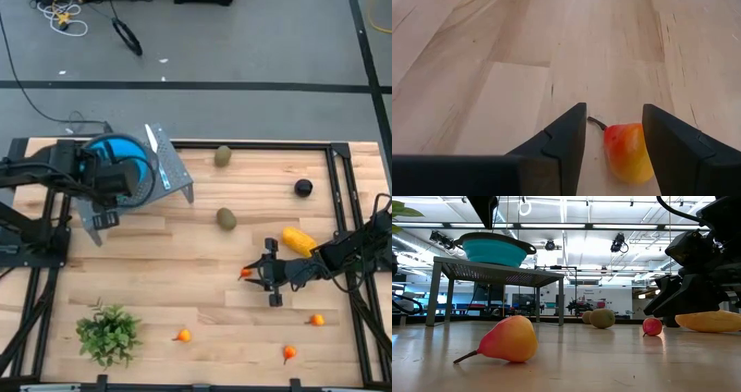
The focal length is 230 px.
### to get to the small red-orange pear at pixel (628, 150), which way does the gripper go and how far on each axis
Right 5 millimeters, down 20 millimeters and back 5 millimeters.

